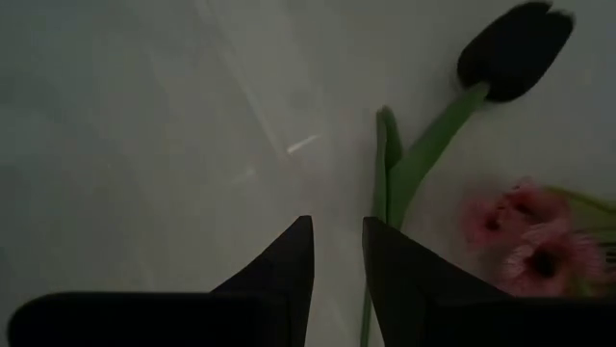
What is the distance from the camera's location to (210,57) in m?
0.194

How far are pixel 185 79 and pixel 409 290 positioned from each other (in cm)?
18.5

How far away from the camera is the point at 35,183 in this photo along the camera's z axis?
223 millimetres

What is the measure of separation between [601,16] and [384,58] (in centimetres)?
10.3

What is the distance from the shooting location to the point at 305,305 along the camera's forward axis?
82mm

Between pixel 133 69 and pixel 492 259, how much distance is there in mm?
246

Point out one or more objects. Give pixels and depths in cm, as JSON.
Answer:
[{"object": "dark tulip", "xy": [516, 48], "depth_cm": 13.6}, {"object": "green stem", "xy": [423, 158], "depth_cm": 15.8}]

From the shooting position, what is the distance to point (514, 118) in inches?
6.27

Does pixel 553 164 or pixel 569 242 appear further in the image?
pixel 553 164

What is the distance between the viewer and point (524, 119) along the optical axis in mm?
158

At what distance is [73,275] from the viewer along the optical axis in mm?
218

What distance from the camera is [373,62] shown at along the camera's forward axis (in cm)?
17.4

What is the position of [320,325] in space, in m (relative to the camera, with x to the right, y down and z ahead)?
(0.006, 0.089, 0.185)

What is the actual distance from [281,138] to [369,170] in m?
0.055

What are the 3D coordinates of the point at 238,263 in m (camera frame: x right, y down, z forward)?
(-0.044, 0.055, 0.194)

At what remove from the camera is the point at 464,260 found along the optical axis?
0.167 meters

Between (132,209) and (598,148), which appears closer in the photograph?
(598,148)

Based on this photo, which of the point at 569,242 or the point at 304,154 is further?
the point at 304,154
